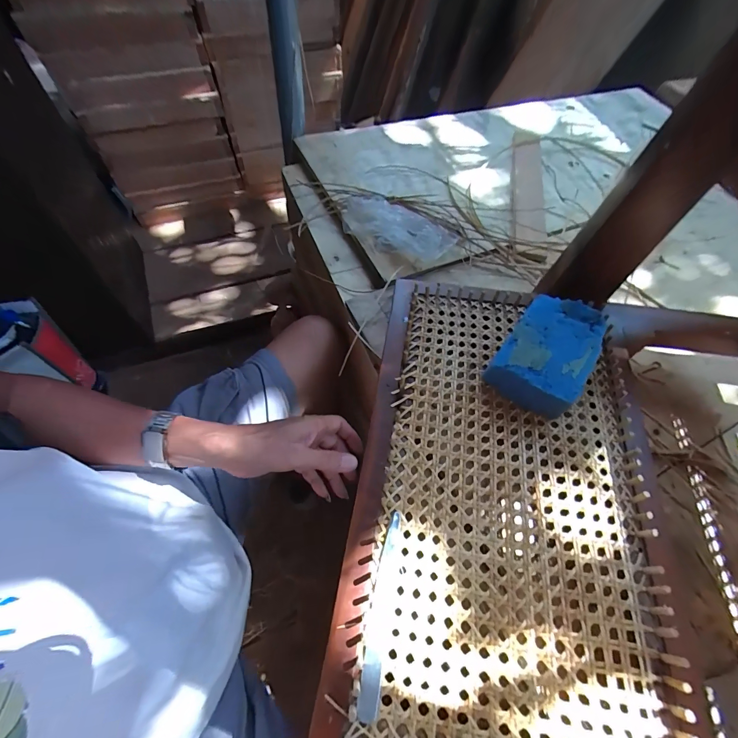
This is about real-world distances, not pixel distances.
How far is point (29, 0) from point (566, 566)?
1404 millimetres

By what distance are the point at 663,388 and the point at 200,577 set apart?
632 millimetres

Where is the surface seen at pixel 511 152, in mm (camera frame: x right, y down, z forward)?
(314, -477, 777)

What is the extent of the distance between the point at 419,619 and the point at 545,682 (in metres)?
0.104

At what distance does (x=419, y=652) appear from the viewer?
29.0cm

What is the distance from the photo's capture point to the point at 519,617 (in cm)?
30.1

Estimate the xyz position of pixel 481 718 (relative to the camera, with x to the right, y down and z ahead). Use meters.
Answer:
(0.086, 0.267, 0.270)

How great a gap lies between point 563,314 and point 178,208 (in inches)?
55.71

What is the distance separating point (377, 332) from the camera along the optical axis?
19.98 inches

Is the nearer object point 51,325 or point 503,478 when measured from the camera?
point 503,478

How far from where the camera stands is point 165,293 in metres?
1.197

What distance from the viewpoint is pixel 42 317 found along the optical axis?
0.804 m

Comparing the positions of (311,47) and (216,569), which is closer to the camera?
(216,569)

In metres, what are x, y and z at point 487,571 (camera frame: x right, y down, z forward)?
(0.108, 0.183, 0.319)

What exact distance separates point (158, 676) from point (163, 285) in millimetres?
1210

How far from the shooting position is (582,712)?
0.887 feet

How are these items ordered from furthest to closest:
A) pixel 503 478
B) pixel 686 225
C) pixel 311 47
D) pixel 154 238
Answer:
pixel 154 238, pixel 311 47, pixel 686 225, pixel 503 478

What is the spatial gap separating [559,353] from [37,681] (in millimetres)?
462

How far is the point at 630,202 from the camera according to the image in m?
0.378

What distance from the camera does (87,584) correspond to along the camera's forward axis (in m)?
0.230

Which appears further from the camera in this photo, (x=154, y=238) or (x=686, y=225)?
(x=154, y=238)

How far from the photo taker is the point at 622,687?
27.7cm

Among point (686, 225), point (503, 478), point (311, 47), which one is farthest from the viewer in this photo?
point (311, 47)
